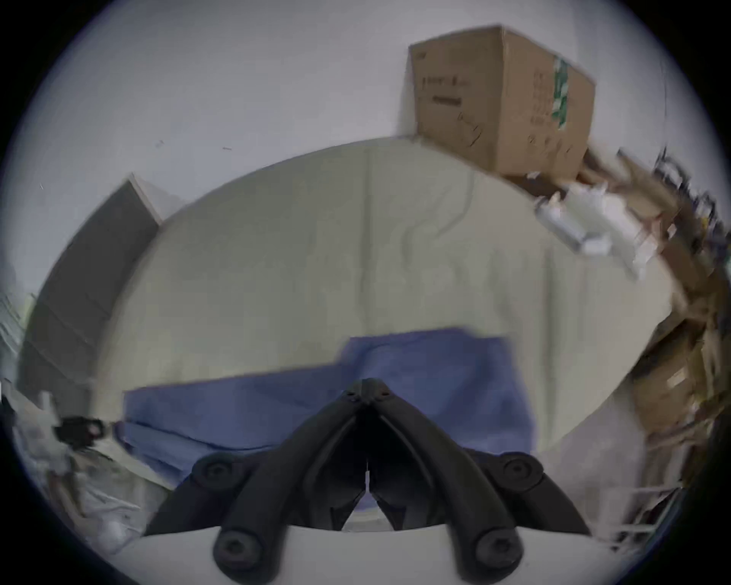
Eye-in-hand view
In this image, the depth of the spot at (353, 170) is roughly 24 in.
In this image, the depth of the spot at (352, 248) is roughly 15 in.
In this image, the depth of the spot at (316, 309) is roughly 12 in.
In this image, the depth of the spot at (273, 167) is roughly 32 in.
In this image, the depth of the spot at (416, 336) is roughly 10 in.
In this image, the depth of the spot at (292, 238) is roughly 17 in.
